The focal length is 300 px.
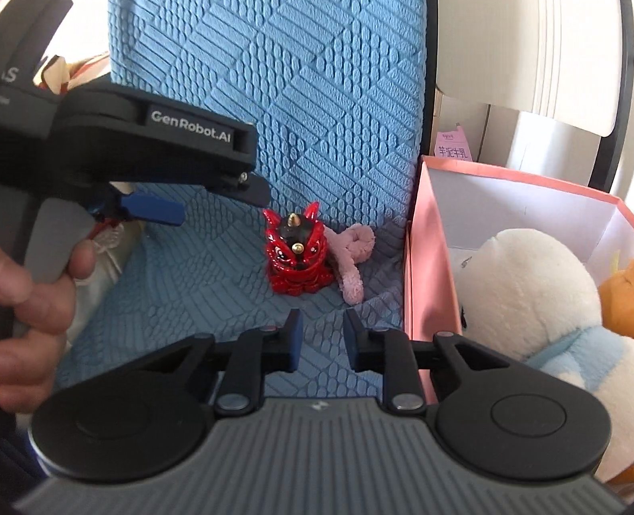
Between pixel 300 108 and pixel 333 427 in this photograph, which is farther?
pixel 300 108

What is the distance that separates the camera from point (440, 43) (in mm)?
223

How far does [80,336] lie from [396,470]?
29.9cm

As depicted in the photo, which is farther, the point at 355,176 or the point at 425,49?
the point at 355,176

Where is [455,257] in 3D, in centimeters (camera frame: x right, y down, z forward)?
(14.9, 0.0, 29.6)

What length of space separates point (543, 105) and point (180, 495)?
1.339 feet

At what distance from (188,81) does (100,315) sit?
0.26m

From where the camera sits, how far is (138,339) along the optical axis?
0.22m

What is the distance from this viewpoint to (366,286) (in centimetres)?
27.0

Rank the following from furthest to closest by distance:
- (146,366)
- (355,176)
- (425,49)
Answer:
(355,176) → (425,49) → (146,366)

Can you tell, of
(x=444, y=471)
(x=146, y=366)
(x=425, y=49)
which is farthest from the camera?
(x=425, y=49)

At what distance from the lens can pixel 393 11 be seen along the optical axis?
0.586 feet

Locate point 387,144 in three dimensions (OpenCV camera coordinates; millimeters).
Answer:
(65, -105, 256)

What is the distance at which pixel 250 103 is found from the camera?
10.33 inches

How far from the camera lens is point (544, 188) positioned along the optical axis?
252 millimetres

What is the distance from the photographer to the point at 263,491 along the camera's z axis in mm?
36

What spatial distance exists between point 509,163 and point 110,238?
111.9 centimetres

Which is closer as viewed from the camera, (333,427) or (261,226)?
(333,427)

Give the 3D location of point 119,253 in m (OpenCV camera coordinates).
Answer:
(-0.229, -0.005, 0.288)

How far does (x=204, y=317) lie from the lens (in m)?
0.24

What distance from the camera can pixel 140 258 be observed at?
30.6 centimetres

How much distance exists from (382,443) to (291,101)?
280 mm

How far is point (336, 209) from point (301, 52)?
0.16 m
